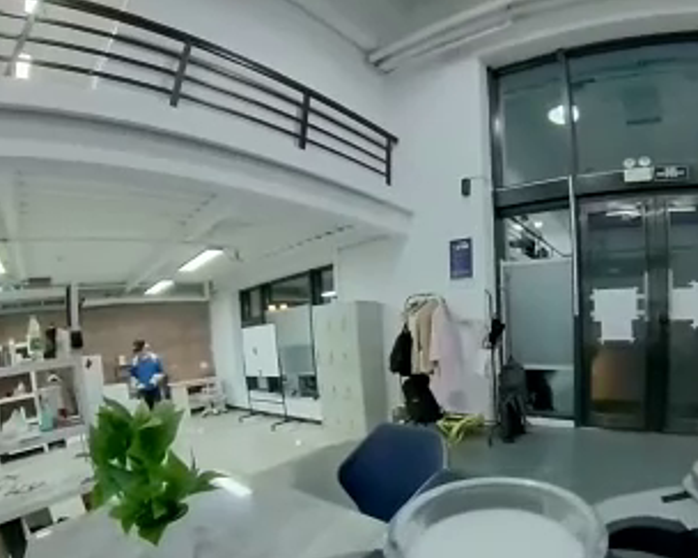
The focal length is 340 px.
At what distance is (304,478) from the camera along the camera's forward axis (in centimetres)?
307.5

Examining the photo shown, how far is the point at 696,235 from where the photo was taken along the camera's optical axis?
2.268 metres

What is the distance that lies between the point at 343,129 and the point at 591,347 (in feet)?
11.819

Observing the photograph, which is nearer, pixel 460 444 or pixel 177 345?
pixel 460 444

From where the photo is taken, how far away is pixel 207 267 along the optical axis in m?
6.637

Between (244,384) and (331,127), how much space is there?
516.5cm

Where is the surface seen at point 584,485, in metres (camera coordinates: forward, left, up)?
(1.679, -1.533, -1.380)

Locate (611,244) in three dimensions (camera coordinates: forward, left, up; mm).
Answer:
(2889, -2537, 513)

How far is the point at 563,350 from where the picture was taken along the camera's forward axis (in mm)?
3104

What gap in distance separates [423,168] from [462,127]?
677 mm

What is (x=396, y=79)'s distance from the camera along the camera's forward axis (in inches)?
193.54

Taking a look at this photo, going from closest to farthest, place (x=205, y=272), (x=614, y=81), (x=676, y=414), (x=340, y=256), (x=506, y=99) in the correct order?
(x=676, y=414) < (x=614, y=81) < (x=506, y=99) < (x=340, y=256) < (x=205, y=272)

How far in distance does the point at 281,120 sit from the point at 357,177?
37.34 inches

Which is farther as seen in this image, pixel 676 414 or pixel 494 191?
pixel 494 191

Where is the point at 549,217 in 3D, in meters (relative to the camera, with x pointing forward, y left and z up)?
(3.453, -2.096, 0.794)

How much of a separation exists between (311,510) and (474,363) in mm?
3094

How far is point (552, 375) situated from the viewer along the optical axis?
10.382 ft

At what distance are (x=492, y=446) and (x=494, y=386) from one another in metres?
0.675

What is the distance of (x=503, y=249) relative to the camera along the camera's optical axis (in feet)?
12.486

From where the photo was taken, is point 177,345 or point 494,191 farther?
point 177,345

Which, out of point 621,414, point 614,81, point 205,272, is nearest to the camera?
point 621,414

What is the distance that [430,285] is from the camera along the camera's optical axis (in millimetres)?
4111

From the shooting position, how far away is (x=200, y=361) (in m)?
7.873
